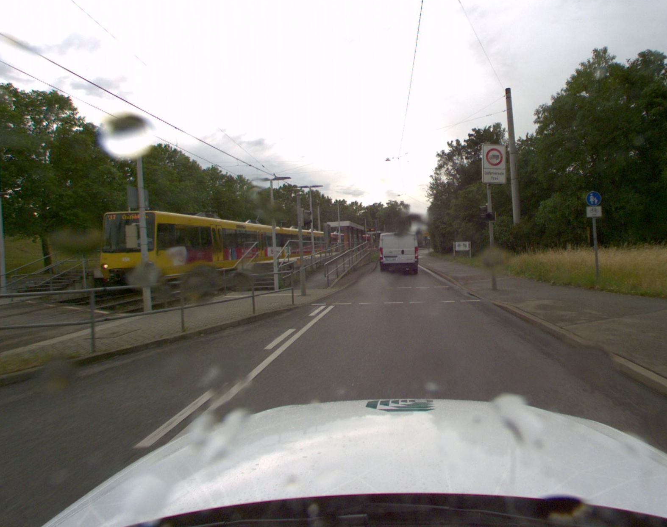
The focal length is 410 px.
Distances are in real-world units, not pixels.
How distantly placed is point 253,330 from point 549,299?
6470 mm

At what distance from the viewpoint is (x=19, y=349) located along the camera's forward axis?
708 cm

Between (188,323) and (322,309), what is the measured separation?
10.7 feet

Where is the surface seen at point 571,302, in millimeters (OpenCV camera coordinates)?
(5233, 842, 8363)

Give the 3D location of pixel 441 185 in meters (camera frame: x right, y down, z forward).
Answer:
(11.33, -7.88, 40.66)

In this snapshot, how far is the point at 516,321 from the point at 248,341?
4.81 meters

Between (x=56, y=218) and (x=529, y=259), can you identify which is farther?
(x=56, y=218)

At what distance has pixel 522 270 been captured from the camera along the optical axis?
50.7 feet

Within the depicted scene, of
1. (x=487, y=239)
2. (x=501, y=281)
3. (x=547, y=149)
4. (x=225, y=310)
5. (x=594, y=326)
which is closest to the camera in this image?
(x=594, y=326)

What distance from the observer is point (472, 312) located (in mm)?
8538

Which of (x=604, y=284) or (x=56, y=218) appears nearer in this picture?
(x=604, y=284)

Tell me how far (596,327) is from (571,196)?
1906 centimetres

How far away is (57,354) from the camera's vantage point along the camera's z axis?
20.4ft

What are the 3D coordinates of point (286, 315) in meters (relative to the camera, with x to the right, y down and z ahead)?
(-0.94, 1.10, 9.33)

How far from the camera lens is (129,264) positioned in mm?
18927

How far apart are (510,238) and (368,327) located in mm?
22485

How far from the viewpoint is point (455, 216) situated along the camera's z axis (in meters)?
34.0

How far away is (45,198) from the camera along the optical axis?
134ft

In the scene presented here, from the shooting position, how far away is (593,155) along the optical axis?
2362 centimetres

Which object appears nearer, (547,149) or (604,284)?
(604,284)

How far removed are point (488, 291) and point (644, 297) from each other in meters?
4.16

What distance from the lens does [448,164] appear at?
4117 cm

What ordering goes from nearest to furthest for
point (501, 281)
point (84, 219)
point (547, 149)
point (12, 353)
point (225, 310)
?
point (12, 353), point (225, 310), point (501, 281), point (547, 149), point (84, 219)
